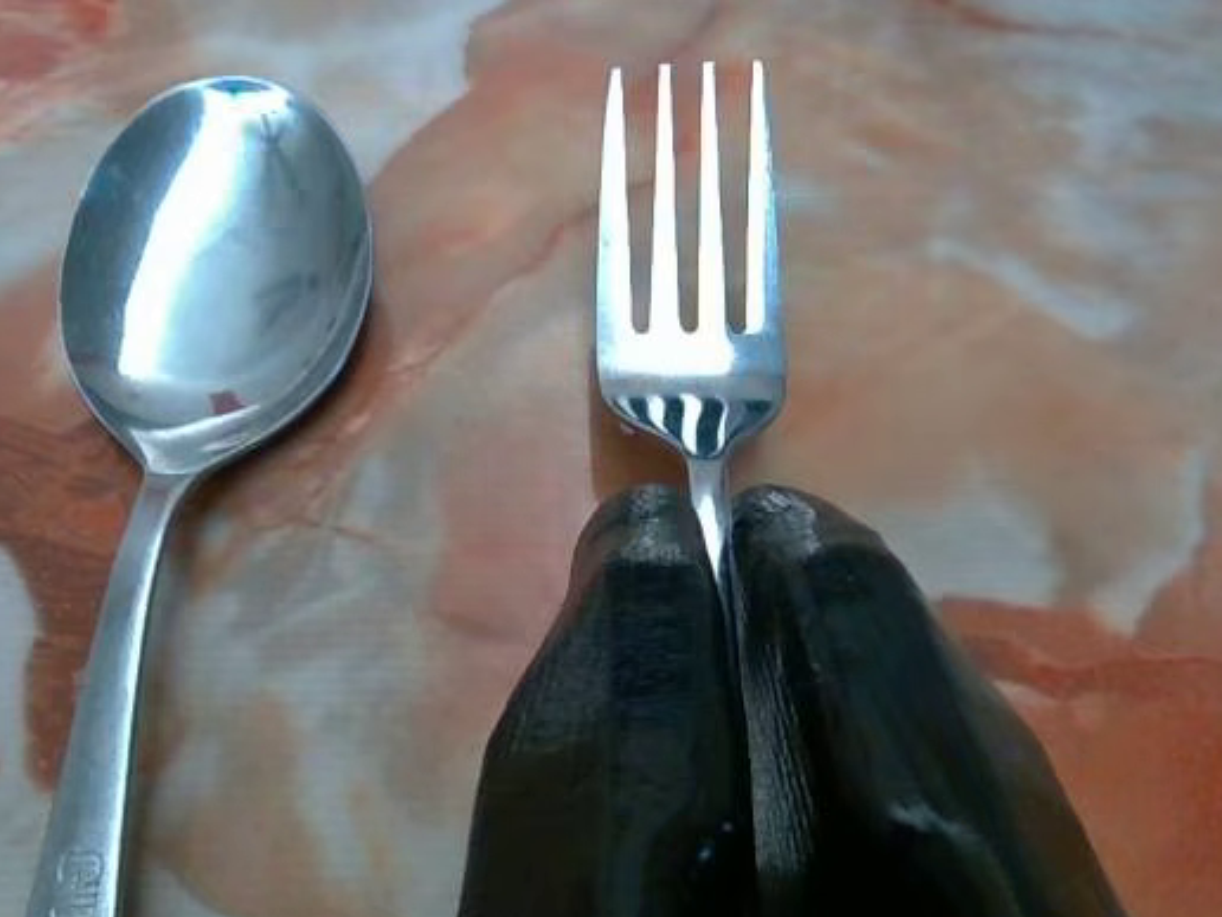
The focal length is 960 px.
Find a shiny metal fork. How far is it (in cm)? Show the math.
Position in the image: (702, 389)
Endpoints: (597, 336), (782, 336)
Size in the image = 782 - 597 = 185 px
Physical size ≈ 2.6 cm
Distance = focal length × physical size / size in the image = 960 × 2.6 / 185 = 13.5 cm
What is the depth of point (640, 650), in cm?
7.8
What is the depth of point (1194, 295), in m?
0.141
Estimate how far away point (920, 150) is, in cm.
15.8
